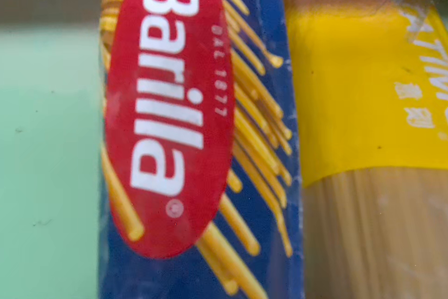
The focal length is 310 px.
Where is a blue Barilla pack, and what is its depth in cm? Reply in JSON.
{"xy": [200, 298], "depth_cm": 6.0}
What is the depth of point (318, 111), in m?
0.125
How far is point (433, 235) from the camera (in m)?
0.093
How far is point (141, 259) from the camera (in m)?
0.061
